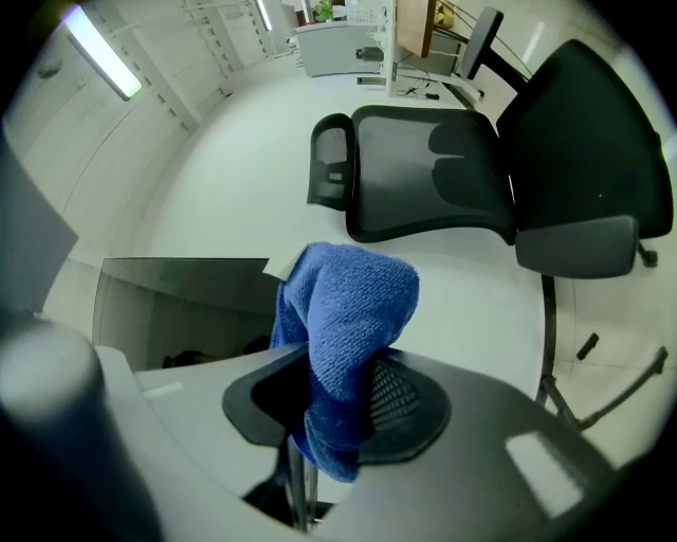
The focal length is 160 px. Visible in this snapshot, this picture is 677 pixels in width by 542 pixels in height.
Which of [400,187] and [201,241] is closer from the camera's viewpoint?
[400,187]

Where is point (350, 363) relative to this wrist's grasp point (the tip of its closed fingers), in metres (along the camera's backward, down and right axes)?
(0.028, -0.001, 0.013)

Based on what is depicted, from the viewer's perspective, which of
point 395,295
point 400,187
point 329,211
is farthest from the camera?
point 329,211

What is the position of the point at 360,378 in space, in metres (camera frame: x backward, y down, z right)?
(-0.080, 0.063, 0.011)

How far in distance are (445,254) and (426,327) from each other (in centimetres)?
25.6

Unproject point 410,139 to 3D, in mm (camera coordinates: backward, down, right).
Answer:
(-421, -420, 233)

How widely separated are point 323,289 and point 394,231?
41.0 centimetres

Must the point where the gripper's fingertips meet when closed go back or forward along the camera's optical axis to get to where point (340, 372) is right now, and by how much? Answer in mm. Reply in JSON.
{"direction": "back", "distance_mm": 29}

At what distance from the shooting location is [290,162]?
69.2cm

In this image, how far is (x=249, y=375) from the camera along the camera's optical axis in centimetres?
5.6

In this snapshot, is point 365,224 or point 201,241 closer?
point 365,224

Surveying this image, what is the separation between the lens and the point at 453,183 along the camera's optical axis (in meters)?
0.390

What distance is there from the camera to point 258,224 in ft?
2.065

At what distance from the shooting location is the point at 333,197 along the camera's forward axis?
0.459 meters

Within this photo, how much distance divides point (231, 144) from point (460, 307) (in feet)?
5.279

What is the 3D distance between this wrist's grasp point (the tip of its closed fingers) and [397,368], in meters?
0.051

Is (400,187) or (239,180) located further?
(239,180)

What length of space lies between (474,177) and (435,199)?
0.159 meters

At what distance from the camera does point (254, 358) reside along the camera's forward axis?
0.225 ft

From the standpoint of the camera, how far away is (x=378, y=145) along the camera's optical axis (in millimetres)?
457

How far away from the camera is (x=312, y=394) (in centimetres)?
8.1

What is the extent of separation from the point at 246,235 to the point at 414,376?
2.411 feet

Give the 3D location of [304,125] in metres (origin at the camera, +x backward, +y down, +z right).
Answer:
(-0.769, -0.849, -0.216)

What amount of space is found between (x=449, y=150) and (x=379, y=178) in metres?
0.251

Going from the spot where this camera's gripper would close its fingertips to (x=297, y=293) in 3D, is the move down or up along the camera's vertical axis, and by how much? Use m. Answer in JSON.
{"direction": "up", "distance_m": 0.035}

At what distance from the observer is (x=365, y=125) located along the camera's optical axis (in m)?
0.459

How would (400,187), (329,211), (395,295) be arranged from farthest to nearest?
(329,211), (400,187), (395,295)
